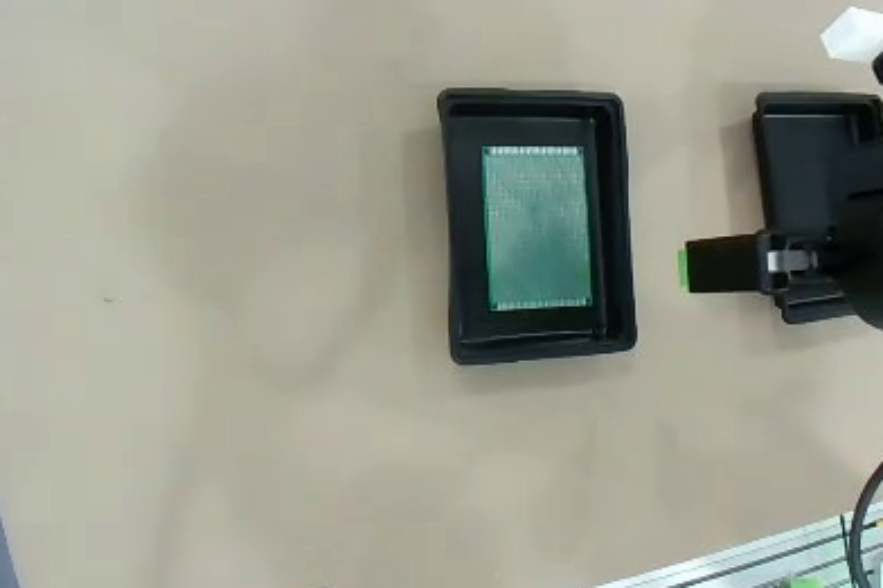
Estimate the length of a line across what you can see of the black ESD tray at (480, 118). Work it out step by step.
Real size ≈ 19.1 cm
Edge pixels: (532, 90), (543, 358)
Apparent size = √((543 - 532)² + (358 - 90)²) = 268 px
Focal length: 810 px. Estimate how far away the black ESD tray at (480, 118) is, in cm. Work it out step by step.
Depth = focal length · real size / apparent size = 810 · 19.1 / 268 = 57.7 cm
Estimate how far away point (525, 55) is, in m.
0.58
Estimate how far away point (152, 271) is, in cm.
50.1
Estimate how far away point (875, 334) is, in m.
0.70
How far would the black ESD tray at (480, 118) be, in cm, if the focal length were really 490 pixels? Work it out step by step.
Depth = focal length · real size / apparent size = 490 · 19.1 / 268 = 34.9 cm
